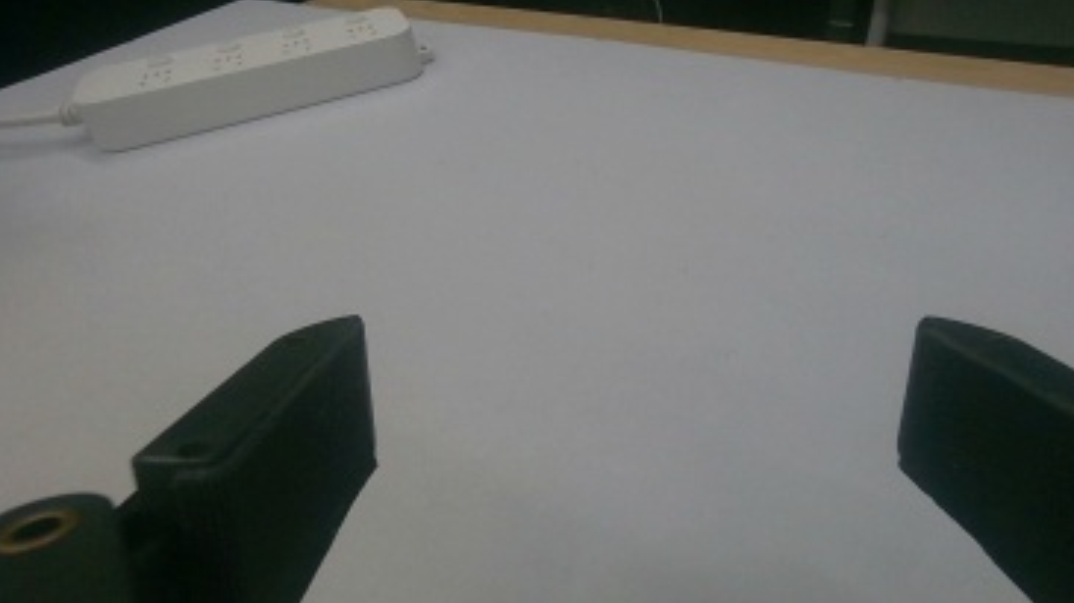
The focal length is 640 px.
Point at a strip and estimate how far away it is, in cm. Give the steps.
Location: (242, 72)
Edge pixels: (77, 117), (412, 37)
Size in the image = √((412 − 77)² + (117 − 37)²) = 344 px
Real size ≈ 19.7 cm
Depth = focal length × real size ÷ size in the image = 640 × 19.7 ÷ 344 = 36.7 cm
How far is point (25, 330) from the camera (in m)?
0.26
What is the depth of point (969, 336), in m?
0.09
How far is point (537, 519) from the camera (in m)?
0.18
